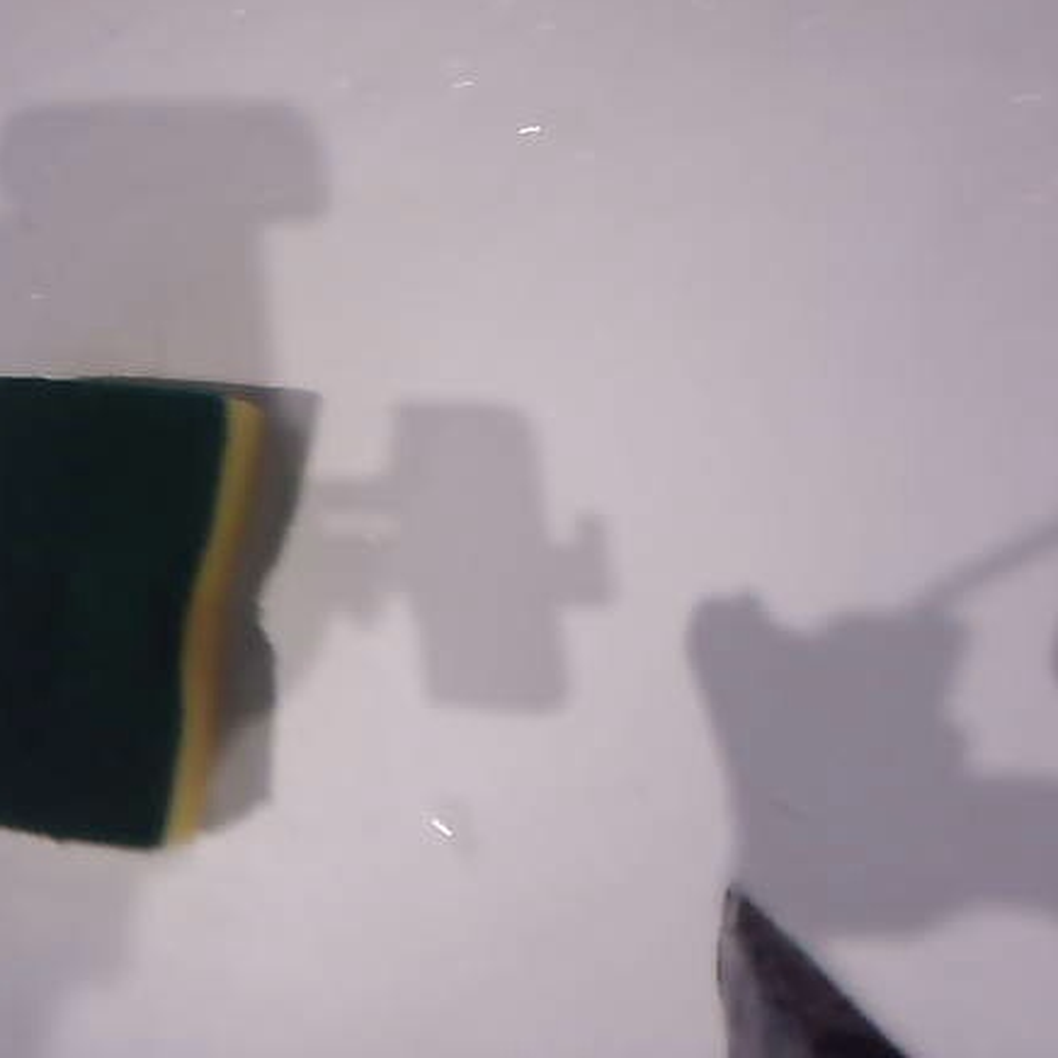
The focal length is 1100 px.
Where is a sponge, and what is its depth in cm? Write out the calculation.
Pixel: (64, 719)
Endpoints: (39, 832), (125, 381)
Apparent span = sqrt((125 - 39)^2 + (832 - 381)^2) = 459 px
True span ≈ 10.4 cm
Distance from the camera = focal length * true span / apparent span = 1100 * 10.4 / 459 = 24.9 cm
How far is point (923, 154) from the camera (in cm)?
26.0
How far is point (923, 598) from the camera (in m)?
0.240
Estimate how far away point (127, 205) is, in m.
0.305
